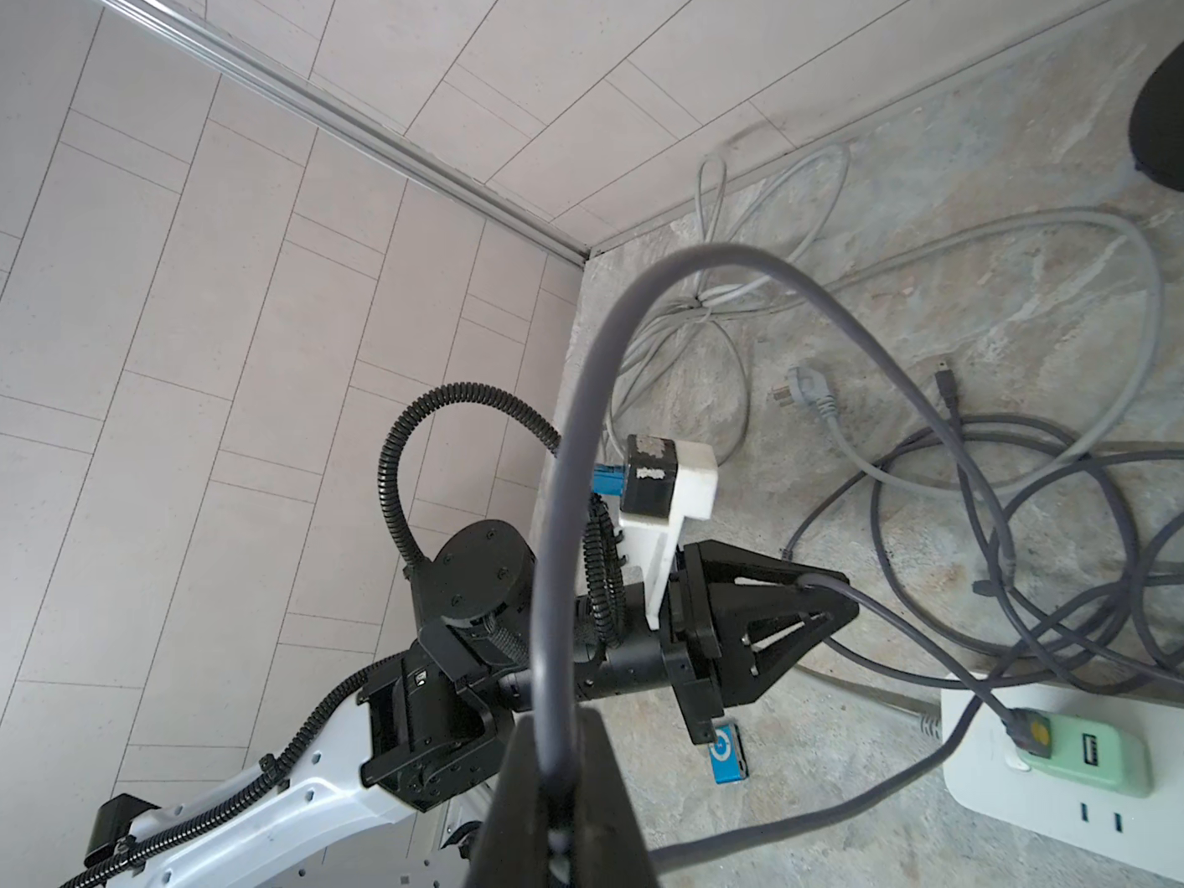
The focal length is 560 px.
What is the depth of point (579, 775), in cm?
7.7
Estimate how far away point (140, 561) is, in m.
0.663
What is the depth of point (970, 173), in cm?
45.7
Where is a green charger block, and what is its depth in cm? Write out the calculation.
Position in the image: (1102, 756)
Edge pixels: (1080, 782), (1096, 722)
Size in the image = √((1096 - 1080)² + (782 - 722)²) = 62 px
Actual size ≈ 2.9 cm
Distance from the camera = focal length · actual size / size in the image = 560 · 2.9 / 62 = 26.2 cm
